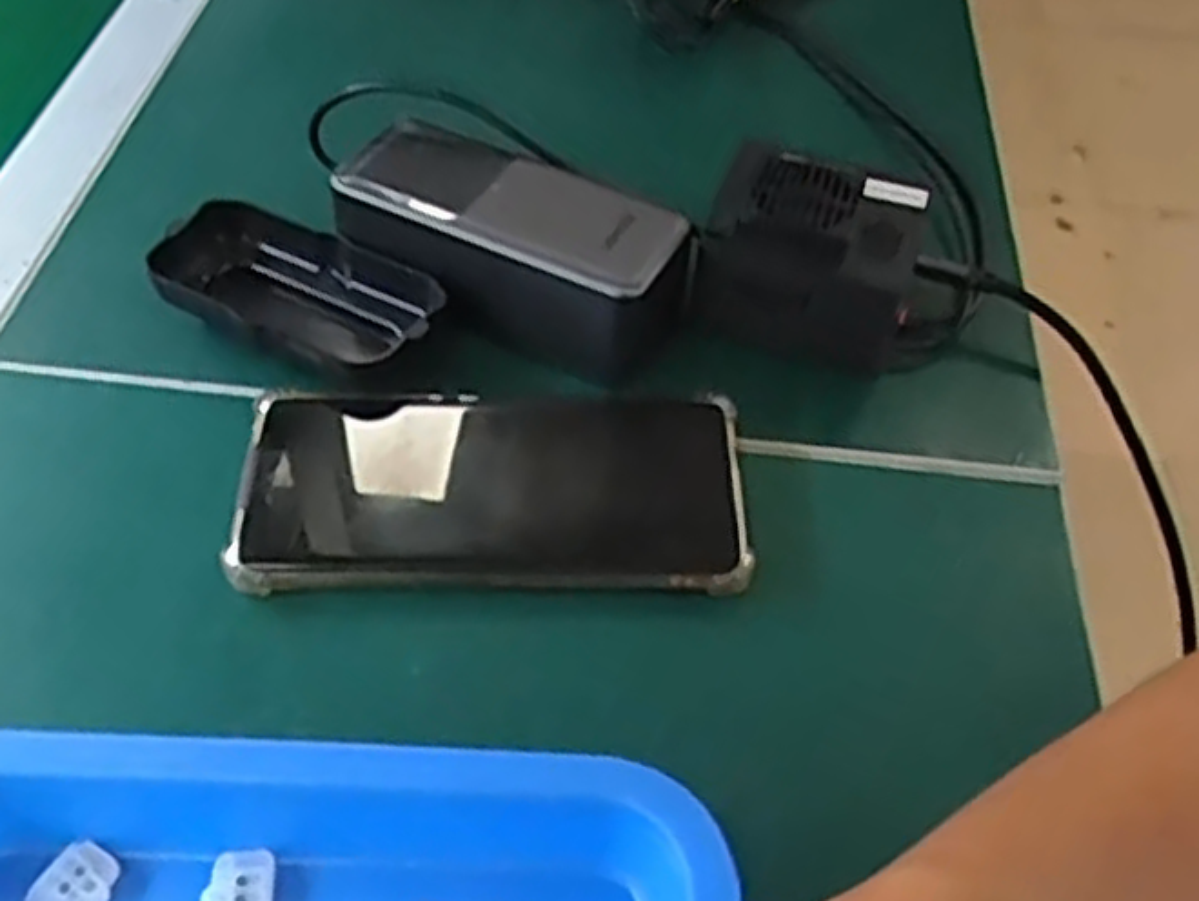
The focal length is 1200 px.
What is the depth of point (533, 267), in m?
0.434
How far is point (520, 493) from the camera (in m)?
0.399
